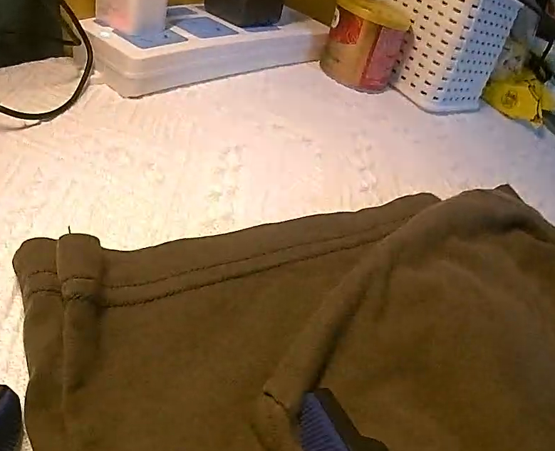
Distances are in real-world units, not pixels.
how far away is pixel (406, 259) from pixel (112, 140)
approx 141 millimeters
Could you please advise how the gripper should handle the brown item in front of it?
Pinch the edge gently and lift slowly
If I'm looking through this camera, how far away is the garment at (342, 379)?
About 130 millimeters.
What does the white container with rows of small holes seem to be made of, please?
Plastic
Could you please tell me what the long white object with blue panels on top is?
A power strip
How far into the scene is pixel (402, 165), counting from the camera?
257 millimeters, roughly.
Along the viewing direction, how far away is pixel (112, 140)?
Depth: 195 millimeters.
